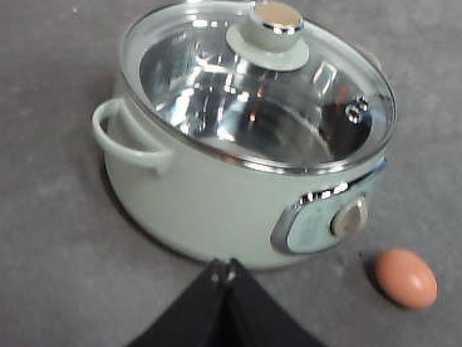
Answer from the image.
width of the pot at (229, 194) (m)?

Approx. 0.211 meters

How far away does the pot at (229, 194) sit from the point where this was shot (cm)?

Approx. 41.3 centimeters

